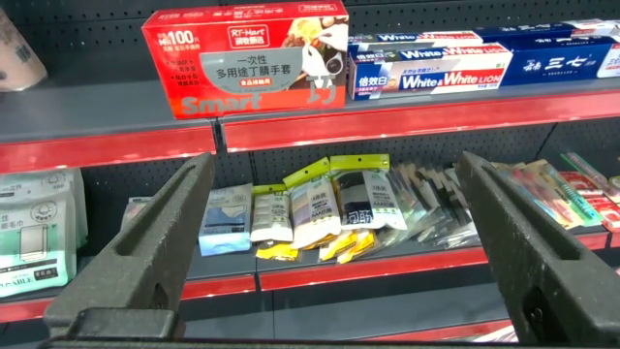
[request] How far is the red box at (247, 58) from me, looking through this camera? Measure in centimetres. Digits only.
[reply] 38.2
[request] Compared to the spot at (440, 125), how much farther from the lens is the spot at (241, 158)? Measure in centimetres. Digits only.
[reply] 36.8
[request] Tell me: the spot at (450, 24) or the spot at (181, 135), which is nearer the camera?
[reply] spot at (181, 135)
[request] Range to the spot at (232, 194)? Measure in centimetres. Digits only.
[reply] 81.0
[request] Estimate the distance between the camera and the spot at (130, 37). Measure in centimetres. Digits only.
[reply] 60.3
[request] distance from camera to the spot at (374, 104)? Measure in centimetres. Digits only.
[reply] 43.6
